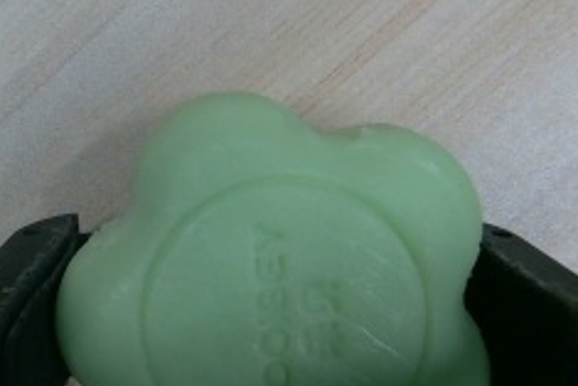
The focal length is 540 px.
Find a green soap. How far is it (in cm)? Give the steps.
Location: (266, 328)
Edges: (60, 301), (461, 301)
Apparent size = 461 − 60 = 401 px
True size ≈ 5.1 cm
Depth = focal length × true size / apparent size = 540 × 5.1 / 401 = 6.9 cm
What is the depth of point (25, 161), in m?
0.107
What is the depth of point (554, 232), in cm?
10.5
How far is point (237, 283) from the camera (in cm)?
6.3
